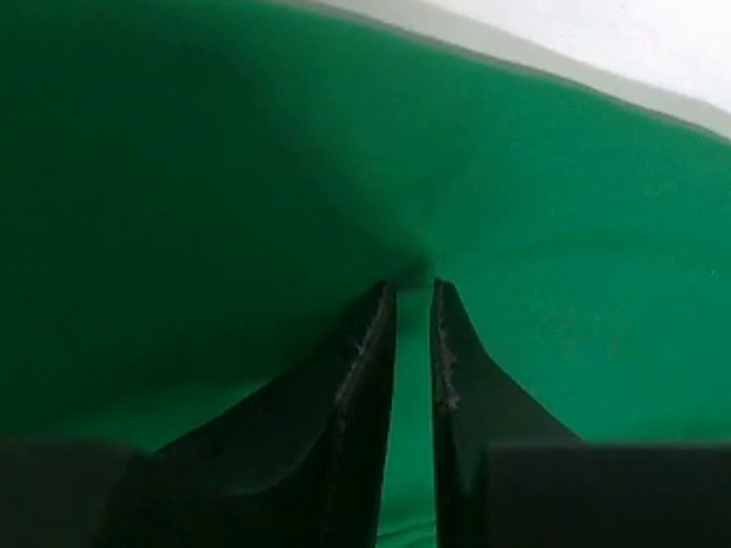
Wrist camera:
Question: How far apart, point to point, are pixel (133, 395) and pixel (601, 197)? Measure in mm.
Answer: about 98 millimetres

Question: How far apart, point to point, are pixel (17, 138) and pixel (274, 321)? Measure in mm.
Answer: about 53 millimetres

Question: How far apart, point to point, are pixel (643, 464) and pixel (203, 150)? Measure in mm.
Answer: about 92 millimetres

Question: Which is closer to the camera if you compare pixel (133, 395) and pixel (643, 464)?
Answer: pixel (643, 464)

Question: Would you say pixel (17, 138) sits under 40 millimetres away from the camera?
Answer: no

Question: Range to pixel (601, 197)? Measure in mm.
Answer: about 168 millimetres

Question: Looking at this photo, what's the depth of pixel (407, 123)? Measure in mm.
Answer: about 130 millimetres

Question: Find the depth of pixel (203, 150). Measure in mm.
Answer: about 115 millimetres

